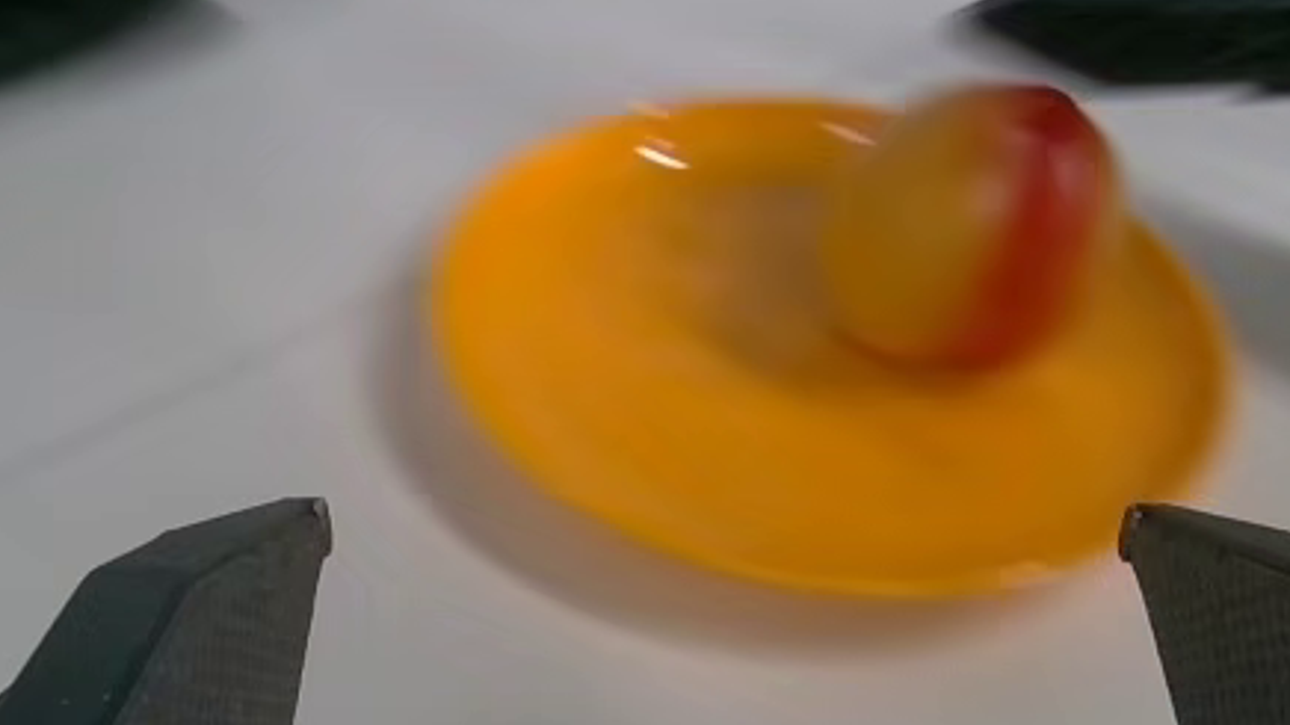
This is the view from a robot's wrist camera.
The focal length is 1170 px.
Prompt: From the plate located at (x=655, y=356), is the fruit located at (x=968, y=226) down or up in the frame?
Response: up

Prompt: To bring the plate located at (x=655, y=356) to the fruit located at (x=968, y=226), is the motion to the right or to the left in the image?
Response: right

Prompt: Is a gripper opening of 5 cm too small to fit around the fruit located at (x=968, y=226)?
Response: Yes.

